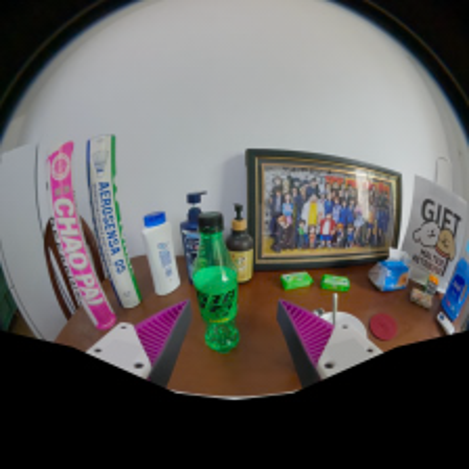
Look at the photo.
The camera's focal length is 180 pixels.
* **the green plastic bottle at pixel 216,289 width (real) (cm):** 5.8
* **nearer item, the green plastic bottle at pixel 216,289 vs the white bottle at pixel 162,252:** green plastic bottle
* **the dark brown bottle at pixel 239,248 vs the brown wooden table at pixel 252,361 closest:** brown wooden table
